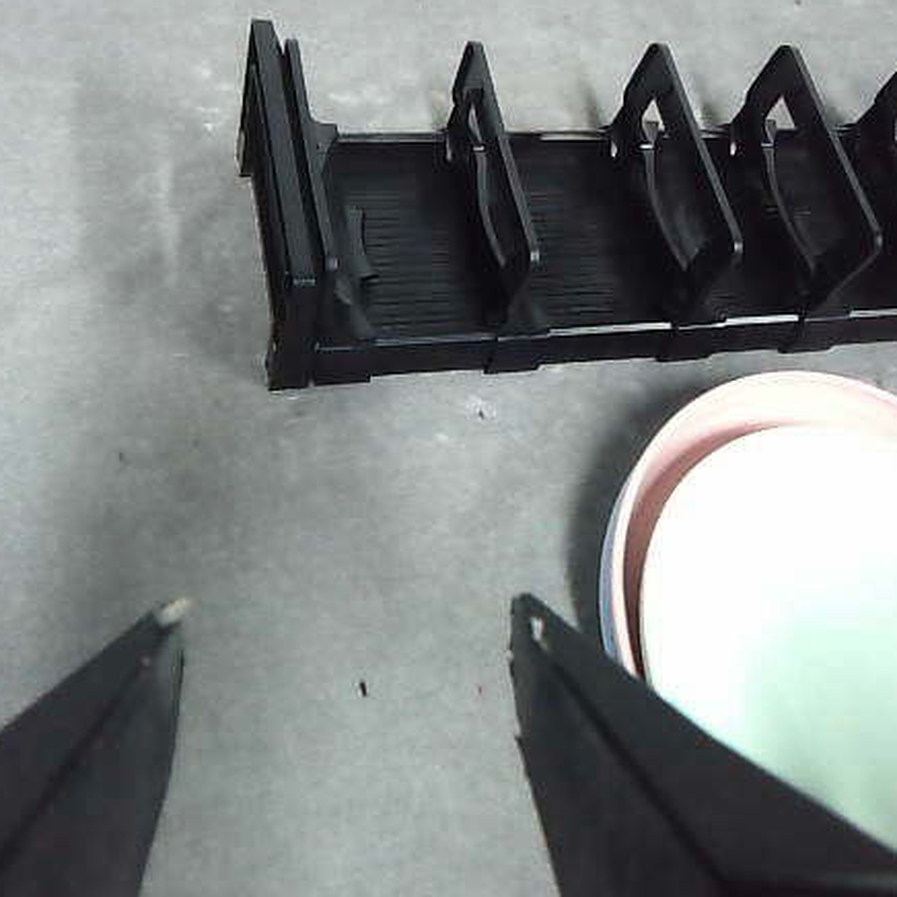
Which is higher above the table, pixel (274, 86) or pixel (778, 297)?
The one that's higher is pixel (274, 86).
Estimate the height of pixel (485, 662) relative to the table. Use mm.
Pixel (485, 662) is 0 millimetres above the table.
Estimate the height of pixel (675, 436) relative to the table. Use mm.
Relative to the table, the height of pixel (675, 436) is 23 millimetres.
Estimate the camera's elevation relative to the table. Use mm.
The lens's height over the table is 338 millimetres.
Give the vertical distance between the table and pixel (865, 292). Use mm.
Pixel (865, 292) is 18 millimetres above the table.
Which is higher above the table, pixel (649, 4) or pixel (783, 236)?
The one that's higher is pixel (783, 236).
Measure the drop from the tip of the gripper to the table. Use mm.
The fingertips are 216 millimetres off the table.
